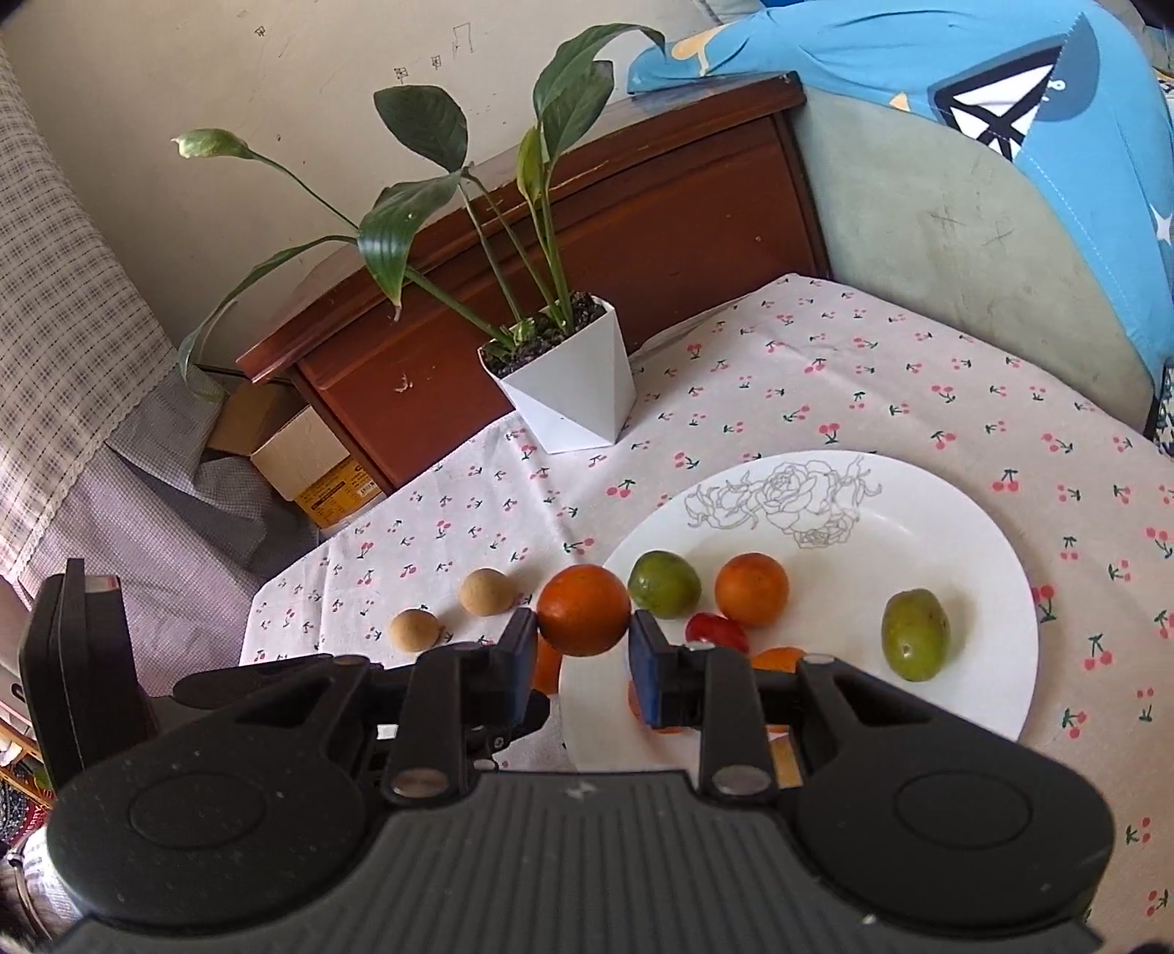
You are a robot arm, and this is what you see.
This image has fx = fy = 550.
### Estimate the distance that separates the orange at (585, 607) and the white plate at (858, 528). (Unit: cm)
16 cm

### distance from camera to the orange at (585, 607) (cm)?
14 cm

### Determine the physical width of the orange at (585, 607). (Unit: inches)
1 in

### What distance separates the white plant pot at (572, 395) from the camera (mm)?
341 mm

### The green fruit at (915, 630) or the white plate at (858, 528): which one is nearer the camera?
the green fruit

